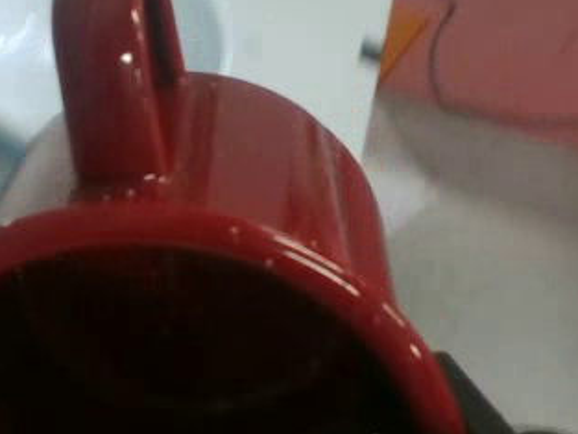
Prompt: what is distance of the spot at <506, 58> to the camera
Response: 1.26 metres.

Prompt: Work out how far the spot at <381, 185> is from the camera's viewpoint.
Response: 1.29 metres.

Prompt: If you measured from the camera, would the spot at <425, 96> or the point seen at <13, 17> be closer?
Response: The point seen at <13, 17>.

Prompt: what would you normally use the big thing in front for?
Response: drinking hot drinks

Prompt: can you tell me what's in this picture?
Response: a close-up, slightly blurry view of a shiny red mug with its handle at the top, over a pale surface with a blurry reddish-orange object at the top right.

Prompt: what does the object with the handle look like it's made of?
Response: probably glazed ceramic

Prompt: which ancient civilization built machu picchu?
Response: the inca built machu picchu in the 15th century.

